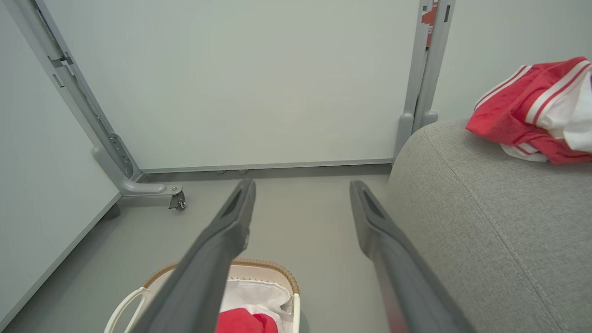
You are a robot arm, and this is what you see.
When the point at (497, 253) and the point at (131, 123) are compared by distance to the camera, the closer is the point at (497, 253).
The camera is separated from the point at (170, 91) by twenty-eight inches.
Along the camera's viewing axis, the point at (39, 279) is twenty-one inches out.
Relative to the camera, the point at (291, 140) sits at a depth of thirty-one inches.
